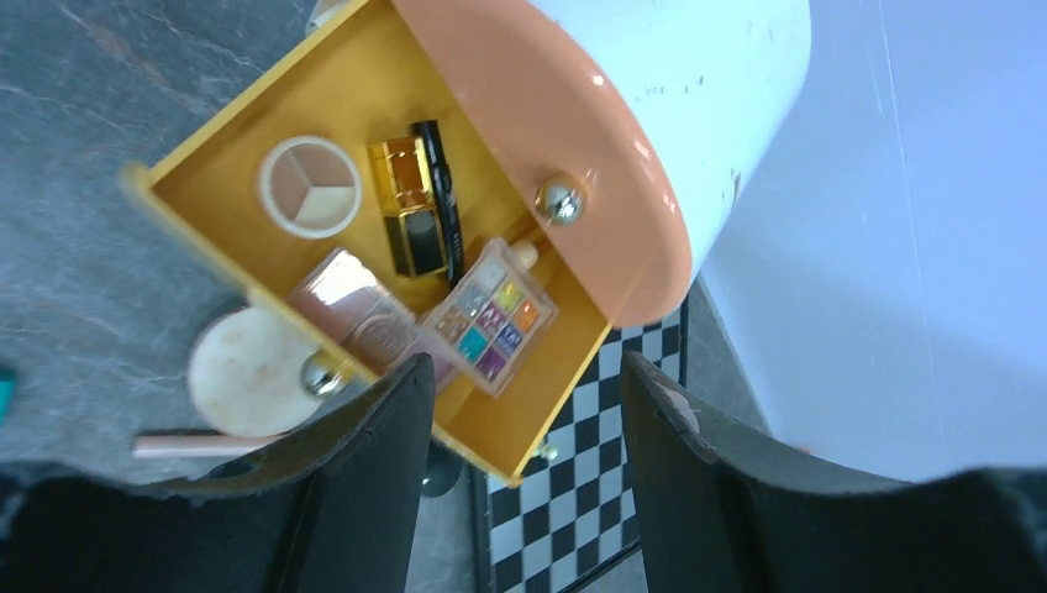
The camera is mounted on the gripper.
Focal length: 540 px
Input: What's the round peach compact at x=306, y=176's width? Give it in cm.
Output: Roughly 4.7 cm.
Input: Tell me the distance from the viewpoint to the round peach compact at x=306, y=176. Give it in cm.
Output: The round peach compact at x=306, y=176 sits about 25.5 cm away.
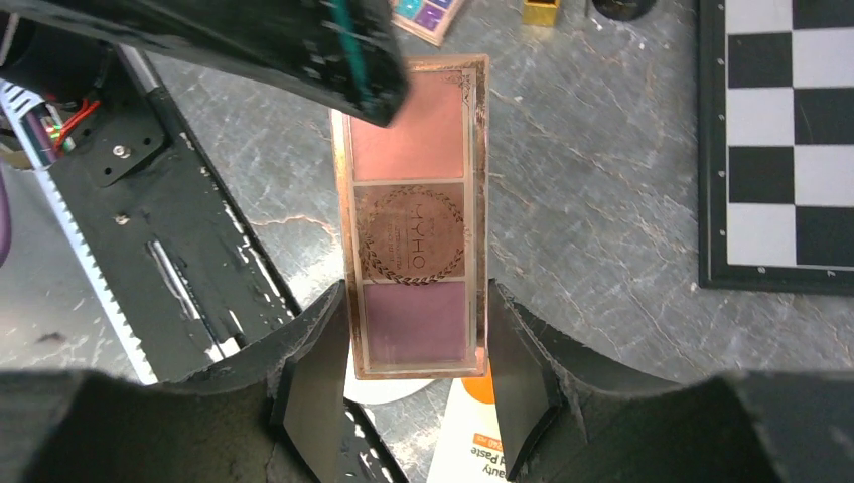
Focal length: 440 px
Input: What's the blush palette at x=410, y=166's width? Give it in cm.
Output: Roughly 4.4 cm.
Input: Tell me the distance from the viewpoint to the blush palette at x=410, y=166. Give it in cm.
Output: The blush palette at x=410, y=166 sits about 13.1 cm away.
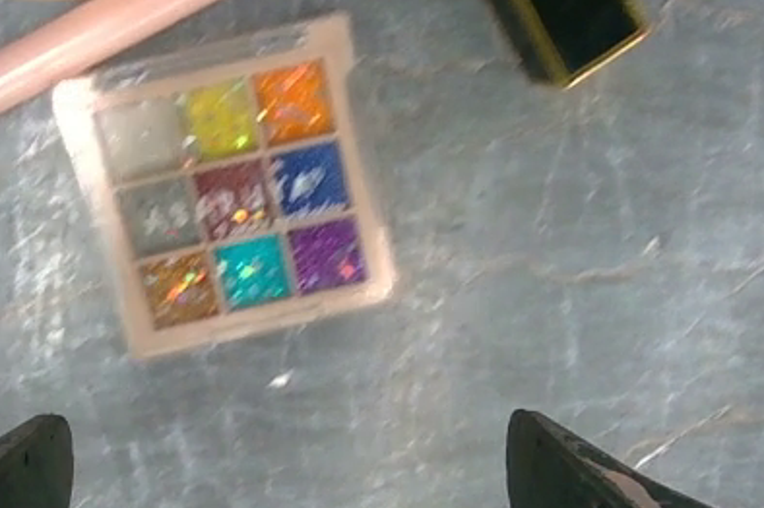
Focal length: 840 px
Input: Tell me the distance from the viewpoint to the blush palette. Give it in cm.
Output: The blush palette sits about 20.2 cm away.
